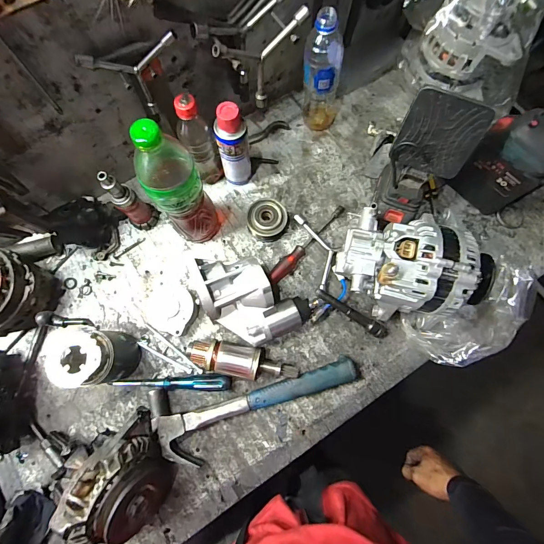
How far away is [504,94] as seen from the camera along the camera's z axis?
599 millimetres

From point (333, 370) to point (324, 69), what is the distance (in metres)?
0.483

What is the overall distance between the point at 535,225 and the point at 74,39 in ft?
2.613

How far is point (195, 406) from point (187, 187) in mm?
351

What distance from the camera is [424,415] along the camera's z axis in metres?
1.340

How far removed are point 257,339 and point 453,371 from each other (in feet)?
3.808

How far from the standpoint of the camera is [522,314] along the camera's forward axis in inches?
20.90

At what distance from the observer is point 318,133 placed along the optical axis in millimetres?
666

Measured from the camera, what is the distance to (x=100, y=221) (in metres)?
0.559

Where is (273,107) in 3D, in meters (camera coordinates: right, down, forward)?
(0.002, -0.347, 0.686)

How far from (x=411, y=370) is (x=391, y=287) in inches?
6.92

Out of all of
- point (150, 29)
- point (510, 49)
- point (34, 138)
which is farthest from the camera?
point (510, 49)

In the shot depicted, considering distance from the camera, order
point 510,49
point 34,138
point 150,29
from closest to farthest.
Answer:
point 150,29
point 34,138
point 510,49

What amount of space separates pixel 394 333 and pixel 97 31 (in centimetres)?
59.9

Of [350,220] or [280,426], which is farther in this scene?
[350,220]

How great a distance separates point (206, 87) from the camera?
0.555m

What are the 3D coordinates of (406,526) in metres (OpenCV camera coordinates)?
(0.530, 1.001, 1.279)

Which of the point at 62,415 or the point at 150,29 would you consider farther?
the point at 62,415

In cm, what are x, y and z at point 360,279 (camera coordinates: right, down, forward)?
(13.1, 1.0, 48.4)

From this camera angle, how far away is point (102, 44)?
397mm

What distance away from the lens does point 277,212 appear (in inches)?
22.71

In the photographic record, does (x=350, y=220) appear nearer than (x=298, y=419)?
No

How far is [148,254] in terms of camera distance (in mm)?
601
